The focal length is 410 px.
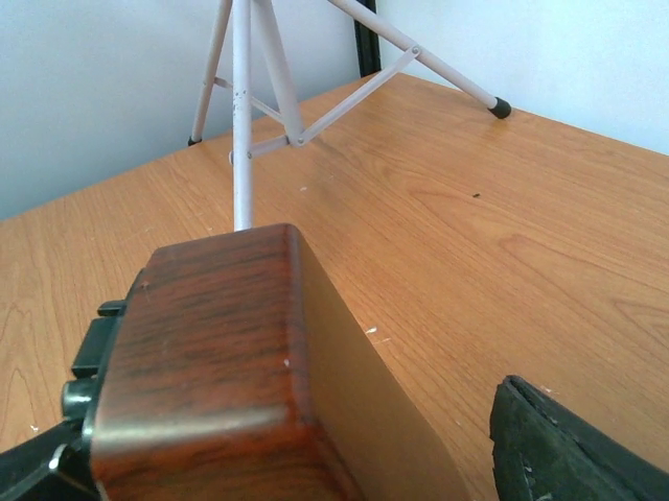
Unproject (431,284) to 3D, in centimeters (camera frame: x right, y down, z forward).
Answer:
(7.4, 2.7, 31.4)

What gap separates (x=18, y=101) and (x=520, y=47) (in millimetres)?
625

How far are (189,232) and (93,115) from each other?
0.296m

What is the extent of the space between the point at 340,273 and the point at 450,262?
89 mm

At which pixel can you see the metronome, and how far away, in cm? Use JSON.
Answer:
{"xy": [210, 365], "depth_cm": 4.8}

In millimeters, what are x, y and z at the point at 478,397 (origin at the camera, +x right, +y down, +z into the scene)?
(86, 88, 242)

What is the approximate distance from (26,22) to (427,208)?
1.716ft

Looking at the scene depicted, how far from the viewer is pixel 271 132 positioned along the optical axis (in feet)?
1.875

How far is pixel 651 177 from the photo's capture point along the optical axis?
0.364 m

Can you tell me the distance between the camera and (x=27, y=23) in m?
0.488

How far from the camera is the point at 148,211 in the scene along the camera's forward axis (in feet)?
1.515

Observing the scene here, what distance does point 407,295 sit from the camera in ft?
1.012

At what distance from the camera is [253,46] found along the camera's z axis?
2.080ft

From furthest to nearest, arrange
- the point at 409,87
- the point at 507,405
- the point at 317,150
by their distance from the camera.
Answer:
1. the point at 409,87
2. the point at 317,150
3. the point at 507,405

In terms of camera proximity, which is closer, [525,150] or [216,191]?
[525,150]

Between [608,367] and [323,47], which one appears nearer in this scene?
[608,367]

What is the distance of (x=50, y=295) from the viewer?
378mm

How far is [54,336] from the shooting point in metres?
0.337
